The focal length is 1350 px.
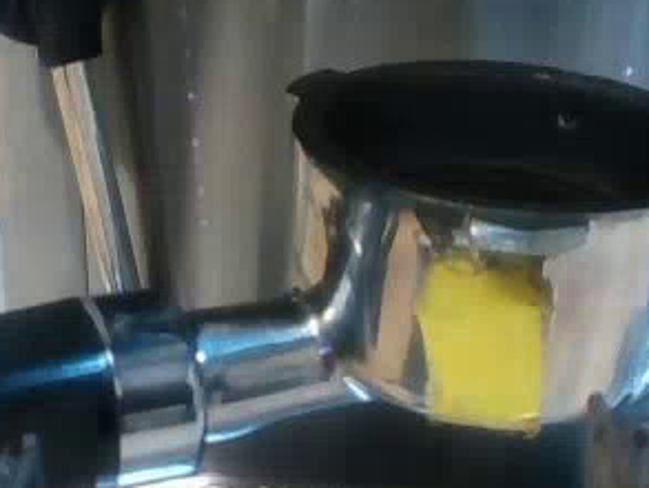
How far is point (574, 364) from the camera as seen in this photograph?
186mm

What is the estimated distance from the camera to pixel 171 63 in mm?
258

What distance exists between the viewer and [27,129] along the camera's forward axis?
27.5 centimetres

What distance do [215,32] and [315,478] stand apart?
0.345ft

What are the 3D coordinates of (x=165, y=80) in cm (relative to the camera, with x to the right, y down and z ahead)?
(-3.1, -3.1, 25.9)

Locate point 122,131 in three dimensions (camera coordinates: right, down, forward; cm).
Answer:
(-3.9, -2.2, 26.3)

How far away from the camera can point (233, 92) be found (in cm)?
25.8

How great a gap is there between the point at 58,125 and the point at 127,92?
0.069 feet

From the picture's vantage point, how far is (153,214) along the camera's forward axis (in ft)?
0.896

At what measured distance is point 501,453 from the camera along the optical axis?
0.292m

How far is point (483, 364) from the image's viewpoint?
187 mm

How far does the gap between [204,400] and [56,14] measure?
0.084 metres

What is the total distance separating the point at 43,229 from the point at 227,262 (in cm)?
4.1

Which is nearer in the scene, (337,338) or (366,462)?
(337,338)

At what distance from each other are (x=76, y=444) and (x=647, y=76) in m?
0.127

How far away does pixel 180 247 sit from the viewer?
0.276 m

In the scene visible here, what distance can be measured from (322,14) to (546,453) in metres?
0.107

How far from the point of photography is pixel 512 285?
181 millimetres

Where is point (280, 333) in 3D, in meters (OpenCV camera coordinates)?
(-0.007, 0.014, 0.204)

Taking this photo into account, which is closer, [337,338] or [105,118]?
[337,338]
